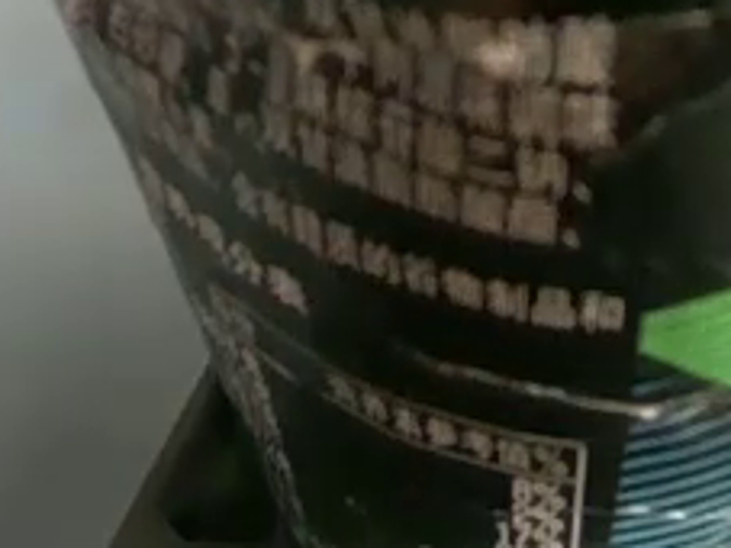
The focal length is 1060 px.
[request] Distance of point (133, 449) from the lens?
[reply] about 21.5 cm
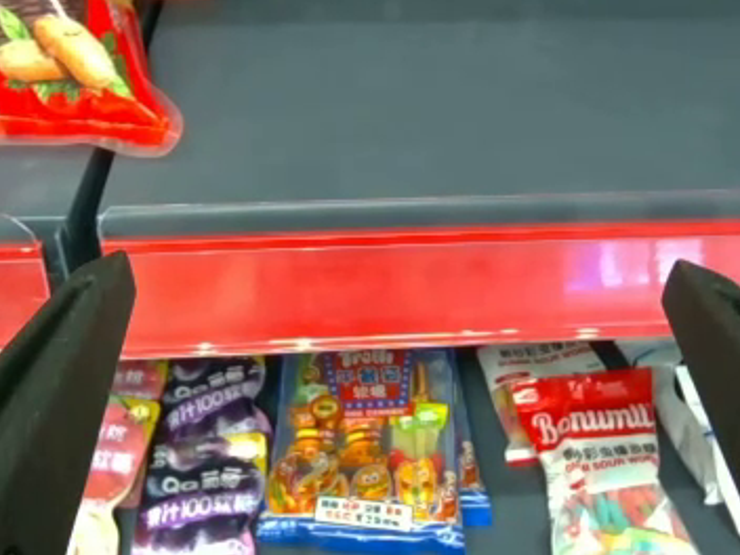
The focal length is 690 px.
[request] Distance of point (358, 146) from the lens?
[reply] about 25.2 cm
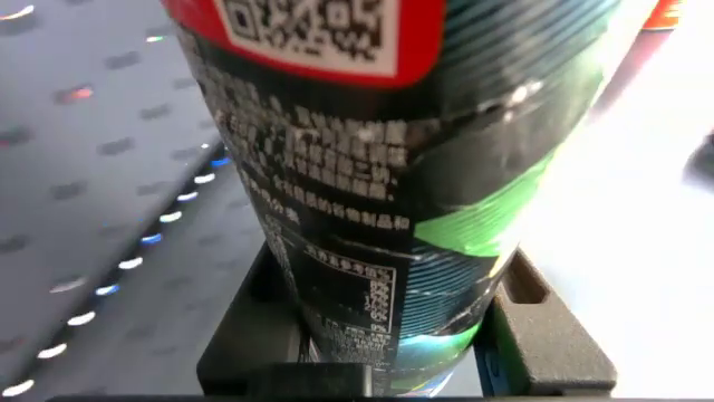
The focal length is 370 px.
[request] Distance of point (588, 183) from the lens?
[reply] about 22.9 cm
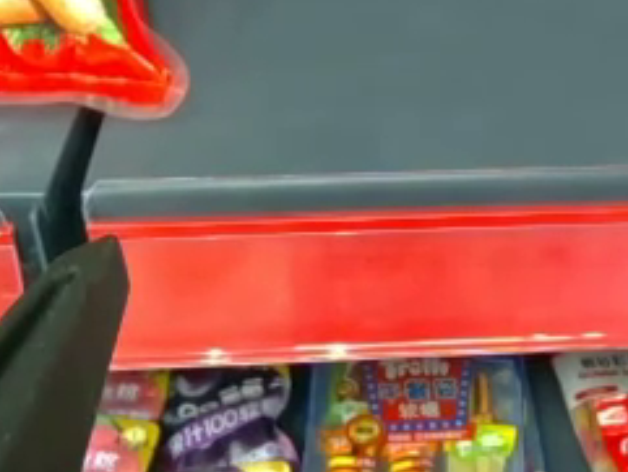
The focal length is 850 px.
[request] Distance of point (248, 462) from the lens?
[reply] about 53.2 cm
